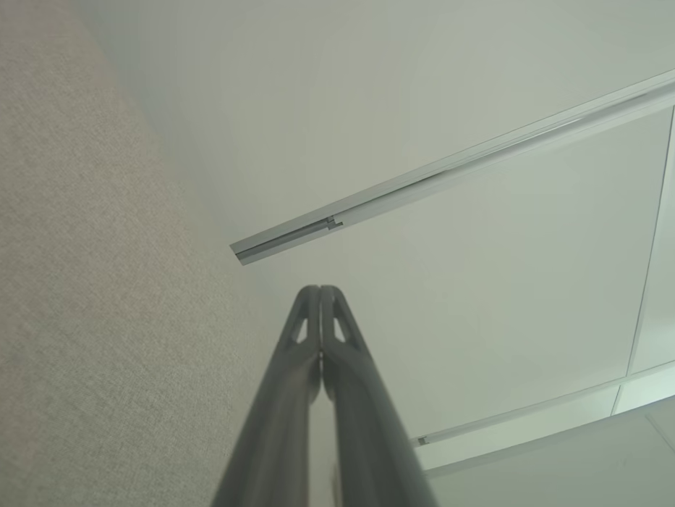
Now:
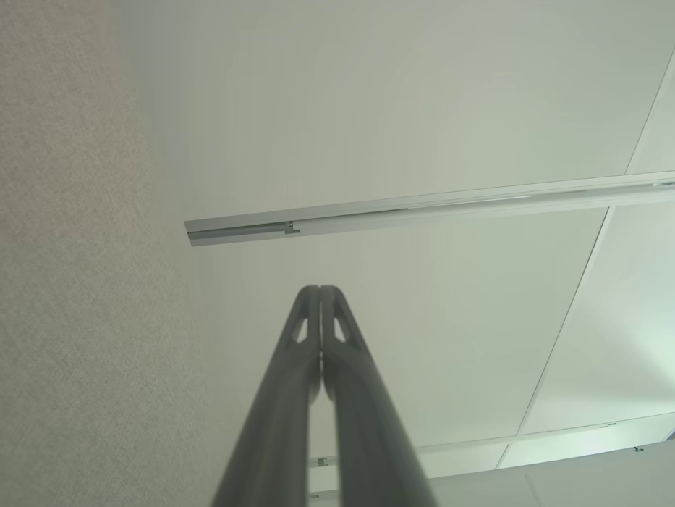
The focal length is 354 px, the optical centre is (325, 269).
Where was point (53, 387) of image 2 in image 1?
[148, 432]
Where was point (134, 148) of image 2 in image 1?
[165, 196]
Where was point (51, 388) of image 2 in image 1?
[147, 433]
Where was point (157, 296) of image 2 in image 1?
[221, 324]
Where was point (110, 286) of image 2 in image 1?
[176, 328]
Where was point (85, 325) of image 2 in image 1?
[163, 370]
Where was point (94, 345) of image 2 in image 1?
[175, 385]
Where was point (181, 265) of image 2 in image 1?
[237, 288]
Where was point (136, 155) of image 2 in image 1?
[169, 201]
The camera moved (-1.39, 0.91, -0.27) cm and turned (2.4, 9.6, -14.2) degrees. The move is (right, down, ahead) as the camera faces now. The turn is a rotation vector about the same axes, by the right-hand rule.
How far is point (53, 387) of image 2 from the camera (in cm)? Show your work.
Same point in image 1: (148, 432)
Lens distortion: too large to triangulate
Estimated depth ≈ 18.6 cm
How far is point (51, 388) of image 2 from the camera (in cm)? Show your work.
Same point in image 1: (147, 433)
Lens distortion: too large to triangulate
Estimated depth ≈ 18.5 cm
